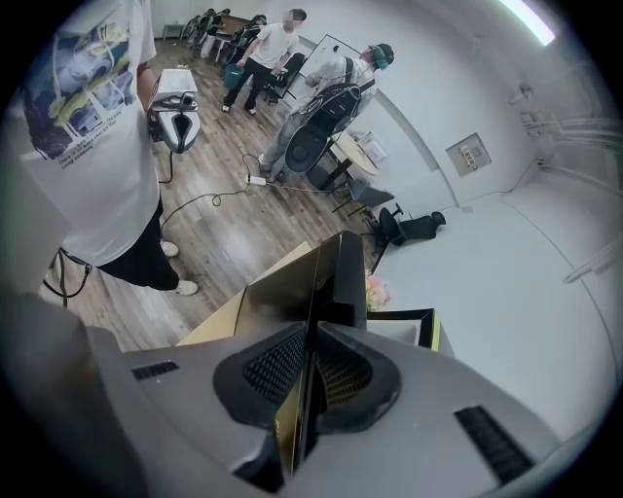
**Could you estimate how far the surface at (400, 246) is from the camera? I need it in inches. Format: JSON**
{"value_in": 89.0}

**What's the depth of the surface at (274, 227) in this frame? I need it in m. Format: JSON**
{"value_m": 1.517}

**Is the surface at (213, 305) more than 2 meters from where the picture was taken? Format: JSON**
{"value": false}

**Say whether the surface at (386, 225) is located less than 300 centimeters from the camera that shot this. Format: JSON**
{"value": true}

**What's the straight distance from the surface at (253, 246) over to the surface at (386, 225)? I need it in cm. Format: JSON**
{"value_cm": 190.6}

